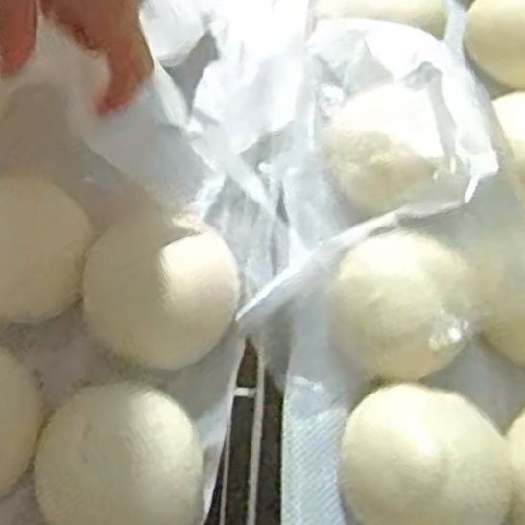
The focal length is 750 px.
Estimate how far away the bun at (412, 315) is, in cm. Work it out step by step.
Edges: (328, 300), (479, 300)
Real size ≈ 8.4 cm
Size in pixels = 479 - 328 = 151 px
Depth = focal length · real size / size in pixels = 750 · 8.4 / 151 = 41.7 cm
